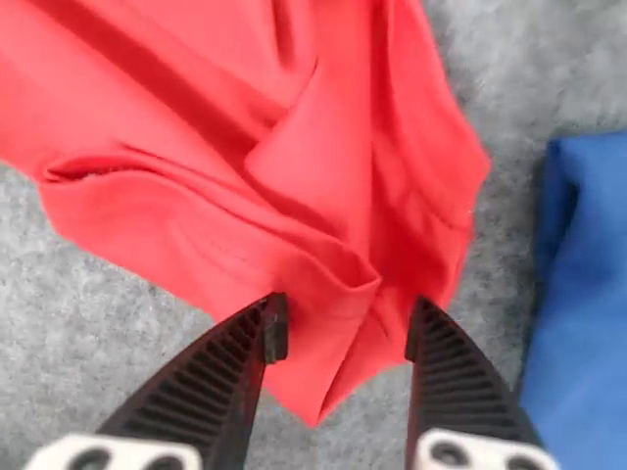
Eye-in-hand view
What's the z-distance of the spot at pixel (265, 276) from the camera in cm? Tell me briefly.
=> 15.6 cm from the camera.
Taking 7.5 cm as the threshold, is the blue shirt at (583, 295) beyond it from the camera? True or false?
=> true
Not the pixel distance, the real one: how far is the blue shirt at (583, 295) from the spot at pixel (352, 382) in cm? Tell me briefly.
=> Looks like 9.0 cm.
